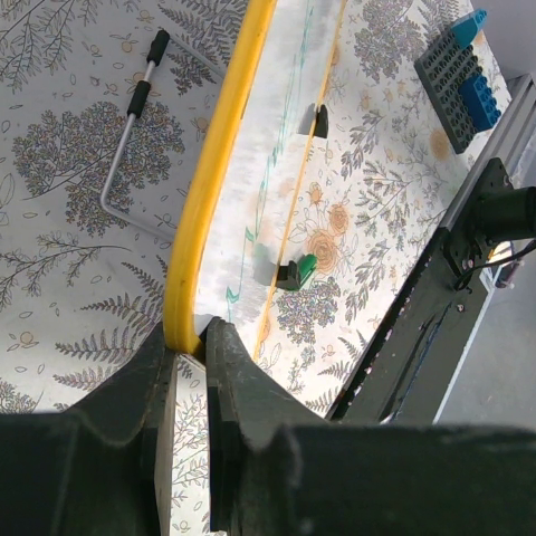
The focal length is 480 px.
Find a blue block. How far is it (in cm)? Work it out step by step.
Location: (475, 92)
Edge pixels: (469, 78), (491, 127)
Size in the image = sqrt((491 - 469)^2 + (127 - 78)^2) = 54 px
Real size: about 6.8 cm
Distance from the camera = focal length * real size / size in the image = 480 * 6.8 / 54 = 60.4 cm
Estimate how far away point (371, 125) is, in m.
0.512
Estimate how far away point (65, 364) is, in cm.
30.8
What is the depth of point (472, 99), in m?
0.605
